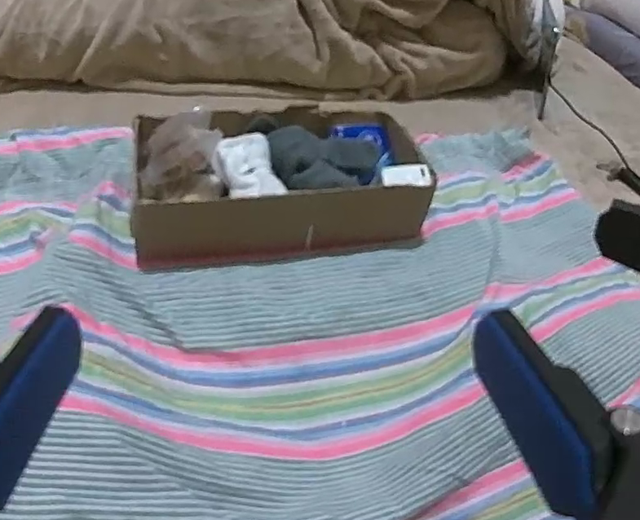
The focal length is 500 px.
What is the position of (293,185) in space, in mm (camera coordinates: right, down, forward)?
(-24, -65, 435)

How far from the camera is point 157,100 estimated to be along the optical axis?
608mm

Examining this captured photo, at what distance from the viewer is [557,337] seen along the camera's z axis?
0.359 meters

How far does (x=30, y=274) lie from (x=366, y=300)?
0.273 m

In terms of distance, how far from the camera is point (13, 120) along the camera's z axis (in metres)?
0.523

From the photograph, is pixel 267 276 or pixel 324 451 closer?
pixel 324 451

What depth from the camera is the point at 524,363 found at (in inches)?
3.96

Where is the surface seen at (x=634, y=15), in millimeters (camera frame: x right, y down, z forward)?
(971, -671, 1149)

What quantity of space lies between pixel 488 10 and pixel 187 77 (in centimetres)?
52.9

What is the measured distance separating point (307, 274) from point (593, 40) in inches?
51.54

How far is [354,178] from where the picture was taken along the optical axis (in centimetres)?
45.1

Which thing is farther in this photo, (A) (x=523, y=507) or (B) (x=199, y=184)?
(B) (x=199, y=184)

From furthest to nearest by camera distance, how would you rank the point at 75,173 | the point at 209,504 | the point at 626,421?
the point at 75,173 → the point at 209,504 → the point at 626,421

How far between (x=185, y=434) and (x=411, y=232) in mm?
269

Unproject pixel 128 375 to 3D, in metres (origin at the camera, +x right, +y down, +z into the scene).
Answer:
(-0.120, 0.077, 0.298)

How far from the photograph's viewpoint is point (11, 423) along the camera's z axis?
7.9 centimetres

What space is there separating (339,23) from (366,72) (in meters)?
0.082

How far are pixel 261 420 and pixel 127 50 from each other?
49.8 centimetres

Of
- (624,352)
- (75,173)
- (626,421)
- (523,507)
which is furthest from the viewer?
(75,173)

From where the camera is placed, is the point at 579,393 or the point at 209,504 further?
the point at 209,504

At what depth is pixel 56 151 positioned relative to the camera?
1.484 feet

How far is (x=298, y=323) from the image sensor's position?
0.380 metres

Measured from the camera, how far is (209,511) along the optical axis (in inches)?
9.84
